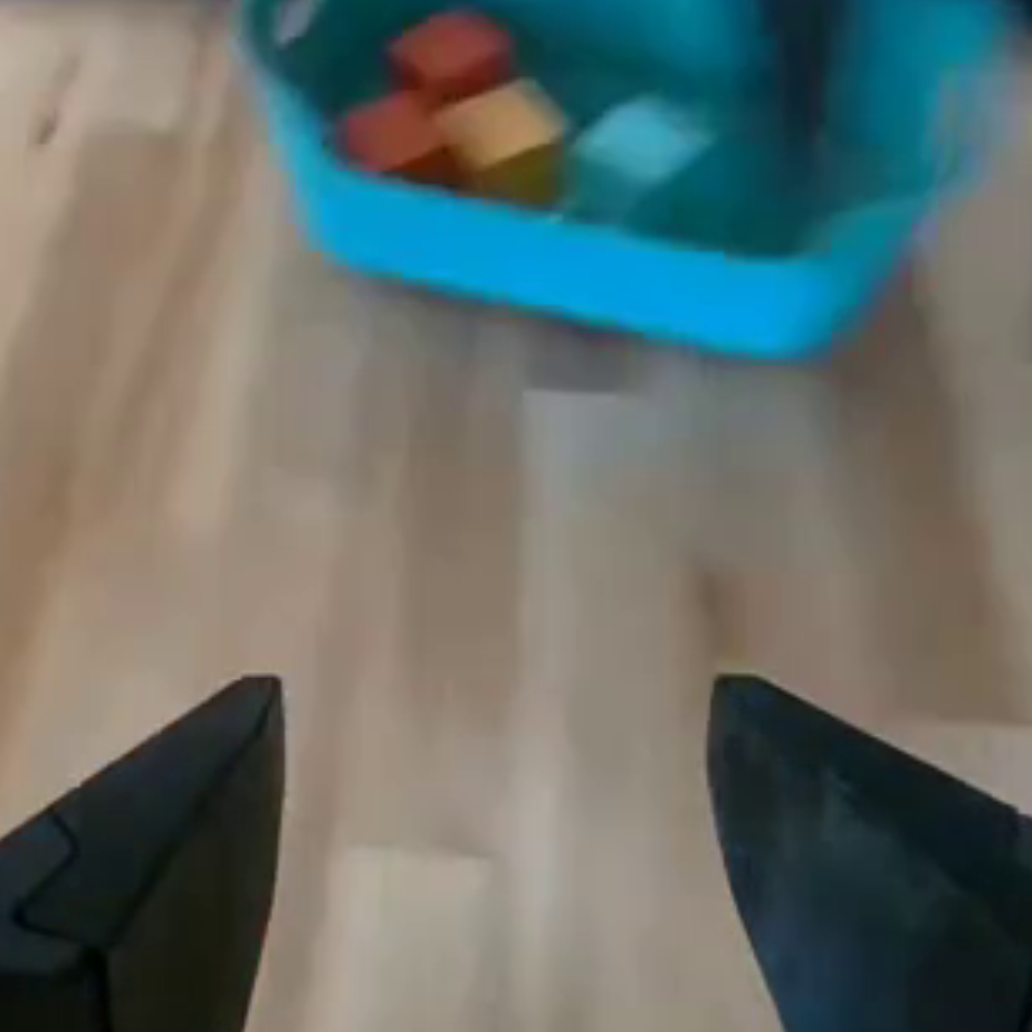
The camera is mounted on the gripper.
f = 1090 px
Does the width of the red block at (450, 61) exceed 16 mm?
Yep
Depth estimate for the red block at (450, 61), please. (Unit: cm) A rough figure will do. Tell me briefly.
The z-distance from the camera to the red block at (450, 61) is 37 cm.
